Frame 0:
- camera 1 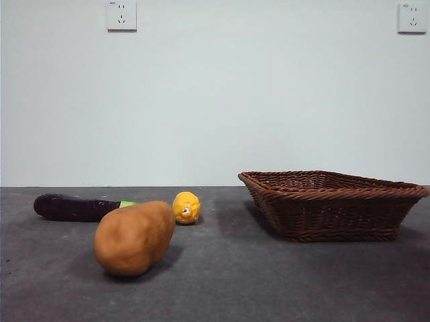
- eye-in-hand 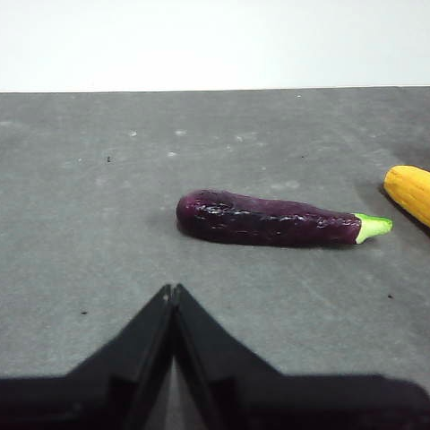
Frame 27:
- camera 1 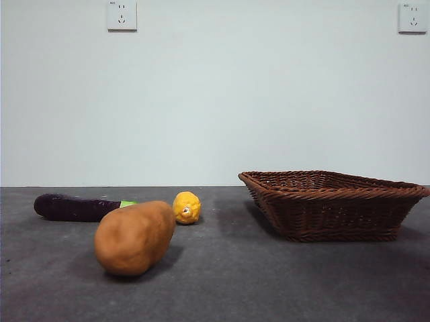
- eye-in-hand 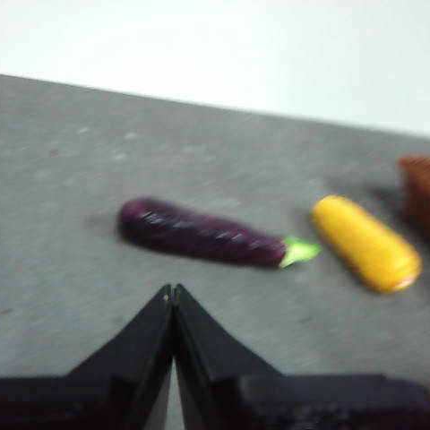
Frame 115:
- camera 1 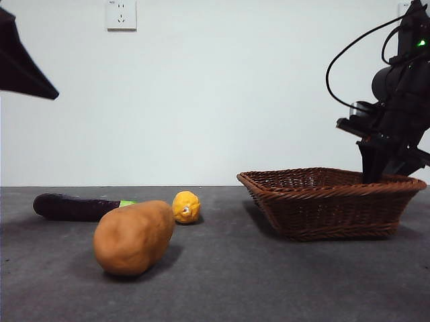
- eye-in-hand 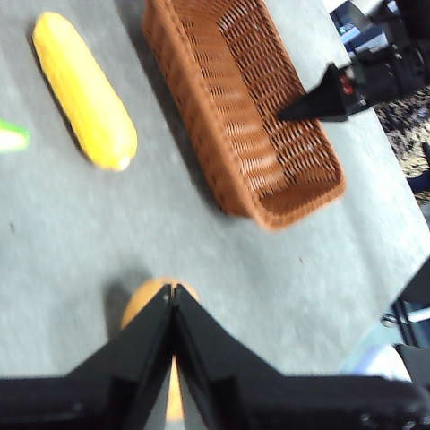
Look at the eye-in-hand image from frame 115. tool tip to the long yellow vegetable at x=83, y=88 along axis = 21.9 cm
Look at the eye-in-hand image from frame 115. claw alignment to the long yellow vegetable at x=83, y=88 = left 6.9 cm; up 5.3 cm
